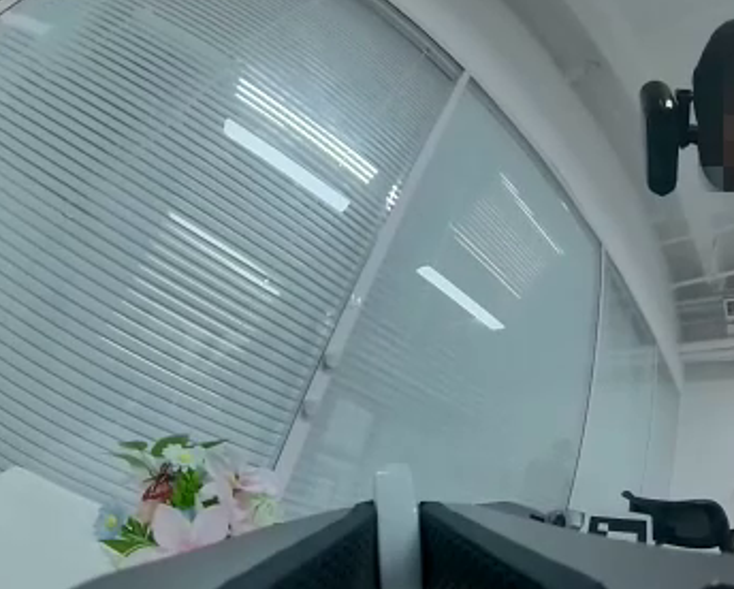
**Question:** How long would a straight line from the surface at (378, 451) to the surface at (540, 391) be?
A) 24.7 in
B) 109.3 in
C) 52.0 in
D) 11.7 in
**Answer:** A) 24.7 in

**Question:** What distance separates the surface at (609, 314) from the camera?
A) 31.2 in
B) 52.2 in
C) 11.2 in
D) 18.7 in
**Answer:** B) 52.2 in

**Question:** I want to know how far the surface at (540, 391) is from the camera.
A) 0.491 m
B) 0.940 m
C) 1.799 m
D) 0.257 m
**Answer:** B) 0.940 m

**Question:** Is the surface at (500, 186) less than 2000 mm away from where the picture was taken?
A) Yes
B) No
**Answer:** A) Yes

